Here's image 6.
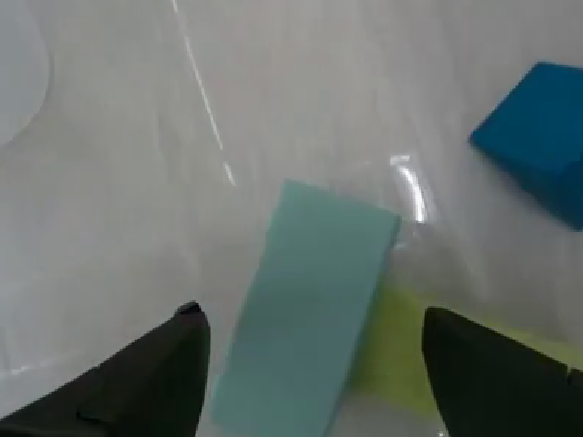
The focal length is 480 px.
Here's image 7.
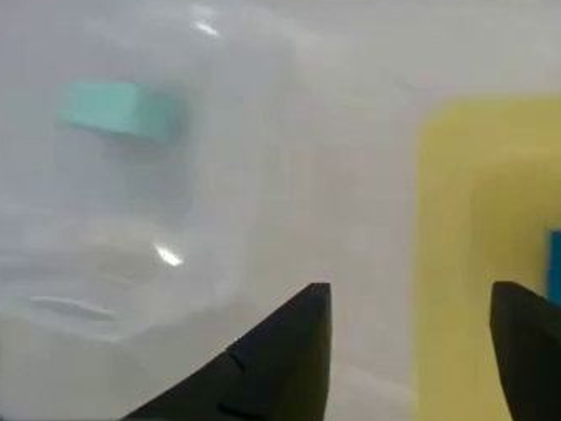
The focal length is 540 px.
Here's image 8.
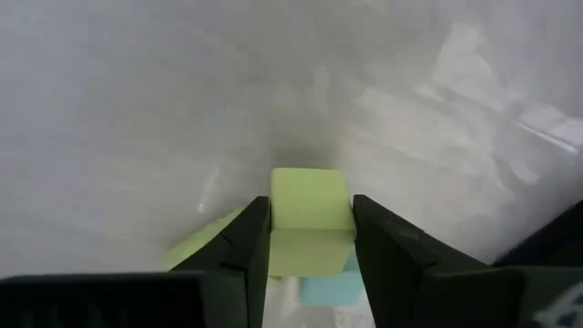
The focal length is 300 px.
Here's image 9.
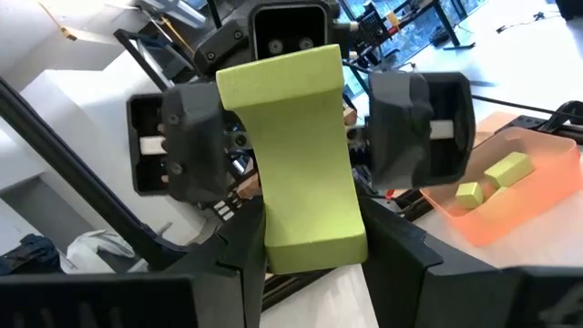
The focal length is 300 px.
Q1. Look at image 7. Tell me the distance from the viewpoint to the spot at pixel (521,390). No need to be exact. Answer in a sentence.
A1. It's 9 cm away.

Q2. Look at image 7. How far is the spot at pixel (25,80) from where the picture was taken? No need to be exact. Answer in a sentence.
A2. It's about 43 cm away.

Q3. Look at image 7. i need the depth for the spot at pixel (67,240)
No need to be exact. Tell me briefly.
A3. Roughly 39 cm.

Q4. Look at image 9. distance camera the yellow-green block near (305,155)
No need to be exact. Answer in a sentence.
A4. I'd estimate 10 cm.

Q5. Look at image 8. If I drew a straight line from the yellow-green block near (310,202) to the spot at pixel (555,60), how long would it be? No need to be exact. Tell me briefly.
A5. Just about 10 cm.

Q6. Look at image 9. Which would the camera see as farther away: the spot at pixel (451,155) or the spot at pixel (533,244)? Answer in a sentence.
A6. I'd go with the spot at pixel (533,244).

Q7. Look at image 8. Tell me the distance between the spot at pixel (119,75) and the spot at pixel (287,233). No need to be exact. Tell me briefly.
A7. 8 cm

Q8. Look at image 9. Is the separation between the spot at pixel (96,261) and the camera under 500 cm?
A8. yes

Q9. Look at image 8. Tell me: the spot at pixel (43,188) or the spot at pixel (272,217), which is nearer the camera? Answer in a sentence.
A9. The spot at pixel (272,217) is in front.

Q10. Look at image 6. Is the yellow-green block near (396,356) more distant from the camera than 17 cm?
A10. no

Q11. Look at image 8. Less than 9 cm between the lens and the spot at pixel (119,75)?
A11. no

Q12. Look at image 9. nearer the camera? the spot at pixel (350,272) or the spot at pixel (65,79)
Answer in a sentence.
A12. The nearer one is the spot at pixel (350,272).

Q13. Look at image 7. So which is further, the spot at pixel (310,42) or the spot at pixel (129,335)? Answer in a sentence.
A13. The farther one is the spot at pixel (129,335).

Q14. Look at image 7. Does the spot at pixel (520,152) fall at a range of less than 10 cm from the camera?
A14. no

